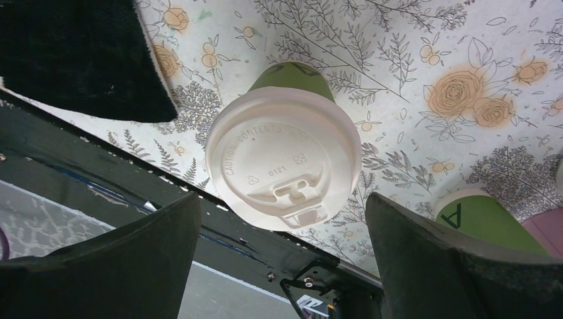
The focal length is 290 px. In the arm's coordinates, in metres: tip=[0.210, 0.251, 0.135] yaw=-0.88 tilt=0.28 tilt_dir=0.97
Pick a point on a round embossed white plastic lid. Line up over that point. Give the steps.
Round embossed white plastic lid: pixel (284, 146)
Where the gripper would land: (284, 182)
Gap right in the image ≈ 0.000 m
Gap up in the image ≈ 0.022 m
Image right, in the arm's axes = (cos(yaw), sin(yaw)) = (cos(-0.88), sin(-0.88)) = (0.637, -0.771)
Image up, in the arm's axes = (-sin(yaw), cos(yaw)) = (0.771, 0.637)
Move = gap right × image right + gap up × image up = 0.000 × (0.637, -0.771) + 0.022 × (0.771, 0.637) = (0.017, 0.014) m
New position = tip + move = (0.210, 0.251) + (0.017, 0.014) = (0.227, 0.265) m
Length of the move = √(0.017² + 0.014²) = 0.022 m
Lined up to begin with (within 0.02 m)? 0.022 ≥ 0.02, so no
